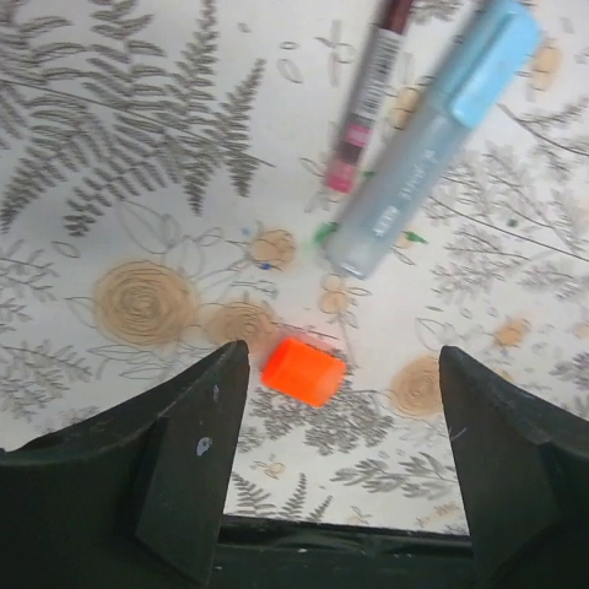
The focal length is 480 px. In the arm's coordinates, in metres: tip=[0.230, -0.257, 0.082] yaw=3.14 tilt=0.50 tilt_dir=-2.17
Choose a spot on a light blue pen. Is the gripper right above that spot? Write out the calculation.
Light blue pen: pixel (504, 36)
Going straight down, the gripper lands at: (296, 271)
Gap right in the image ≈ 0.075 m
Gap up in the image ≈ 0.090 m
Image right, in the arm's axes = (cos(yaw), sin(yaw)) = (cos(3.14), sin(3.14)) = (-1.000, 0.002)
Image up, in the arm's axes = (-sin(yaw), cos(yaw)) = (-0.002, -1.000)
Move = gap right × image right + gap up × image up = 0.075 × (-1.000, 0.002) + 0.090 × (-0.002, -1.000) = (-0.075, -0.090) m
Target = tip + move = (0.230, -0.257) + (-0.075, -0.090) = (0.155, -0.347) m
Distance to move = √((-0.075)² + (-0.090)²) = 0.117 m
Lined up (within 0.02 m)? 0.117 ≥ 0.02, so no
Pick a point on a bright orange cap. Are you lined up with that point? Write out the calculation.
Bright orange cap: pixel (300, 371)
Going straight down, the gripper lands at: (296, 271)
Gap right in the image ≈ -0.003 m
Gap up in the image ≈ -0.044 m
Image right, in the arm's axes = (cos(yaw), sin(yaw)) = (cos(3.14), sin(3.14)) = (-1.000, 0.002)
Image up, in the arm's axes = (-sin(yaw), cos(yaw)) = (-0.002, -1.000)
Move = gap right × image right + gap up × image up = -0.003 × (-1.000, 0.002) + (-0.044) × (-0.002, -1.000) = (0.003, 0.044) m
Target = tip + move = (0.230, -0.257) + (0.003, 0.044) = (0.233, -0.213) m
Distance to move = √(0.003² + 0.044²) = 0.044 m
Lined up (within 0.02 m)? 0.044 ≥ 0.02, so no
